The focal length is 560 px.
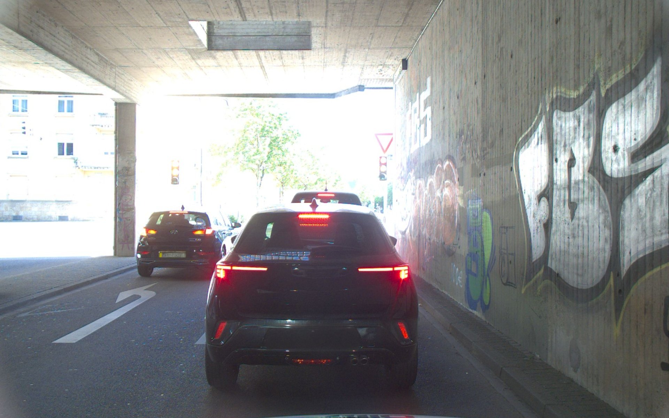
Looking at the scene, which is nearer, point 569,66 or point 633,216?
point 633,216

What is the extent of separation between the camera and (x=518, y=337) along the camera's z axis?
6209mm

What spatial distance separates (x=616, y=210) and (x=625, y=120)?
645 millimetres

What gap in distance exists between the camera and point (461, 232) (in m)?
8.63

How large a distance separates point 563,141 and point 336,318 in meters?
2.58

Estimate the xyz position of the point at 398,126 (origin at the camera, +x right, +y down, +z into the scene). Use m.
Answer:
(1.60, -2.05, 15.32)

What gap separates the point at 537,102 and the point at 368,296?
2.75 m

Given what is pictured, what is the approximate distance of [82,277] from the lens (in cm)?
1103

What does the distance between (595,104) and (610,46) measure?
448 mm

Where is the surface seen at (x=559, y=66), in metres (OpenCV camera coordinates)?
(2.02, -1.22, 5.19)

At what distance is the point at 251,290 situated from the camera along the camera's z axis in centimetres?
441

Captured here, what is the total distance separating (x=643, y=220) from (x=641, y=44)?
1.16m

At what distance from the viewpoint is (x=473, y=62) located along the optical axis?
8.00 m

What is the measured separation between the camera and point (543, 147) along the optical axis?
5.61 m

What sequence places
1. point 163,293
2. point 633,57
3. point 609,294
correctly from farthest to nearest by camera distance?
point 163,293
point 609,294
point 633,57

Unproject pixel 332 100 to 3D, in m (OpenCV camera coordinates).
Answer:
(-0.22, -3.17, 17.72)

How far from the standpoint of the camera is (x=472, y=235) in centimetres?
801

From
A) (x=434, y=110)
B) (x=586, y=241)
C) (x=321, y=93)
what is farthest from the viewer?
(x=321, y=93)

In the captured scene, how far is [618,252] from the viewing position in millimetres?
4151

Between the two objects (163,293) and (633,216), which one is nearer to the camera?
(633,216)

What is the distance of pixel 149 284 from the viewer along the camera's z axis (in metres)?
10.9

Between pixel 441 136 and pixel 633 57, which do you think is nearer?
pixel 633 57

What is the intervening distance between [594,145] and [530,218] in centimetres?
149
